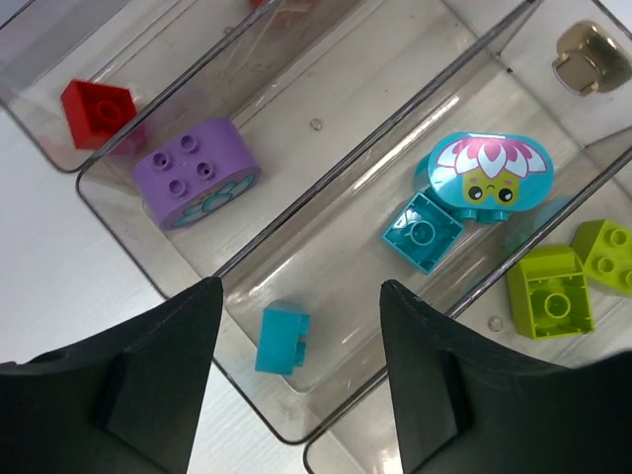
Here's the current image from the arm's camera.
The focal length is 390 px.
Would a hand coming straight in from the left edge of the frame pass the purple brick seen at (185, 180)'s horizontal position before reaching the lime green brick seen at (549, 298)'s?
yes
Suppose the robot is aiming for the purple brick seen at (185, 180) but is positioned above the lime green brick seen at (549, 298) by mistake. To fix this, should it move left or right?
left
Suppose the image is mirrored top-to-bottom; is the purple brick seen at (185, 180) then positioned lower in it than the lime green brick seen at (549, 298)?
yes
